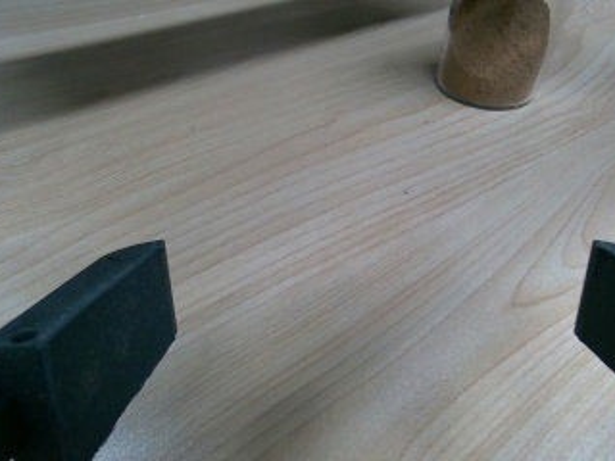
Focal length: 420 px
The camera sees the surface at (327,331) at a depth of 13.3cm.
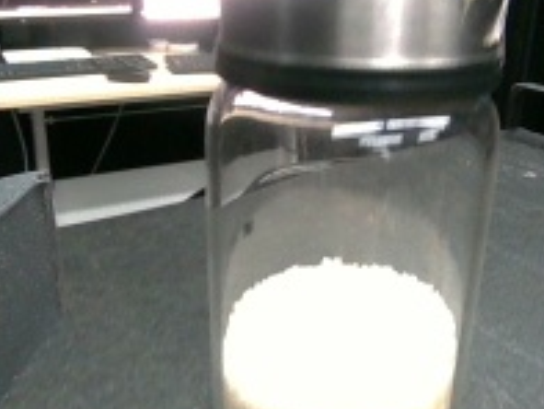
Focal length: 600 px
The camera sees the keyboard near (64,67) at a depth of 139.8cm.
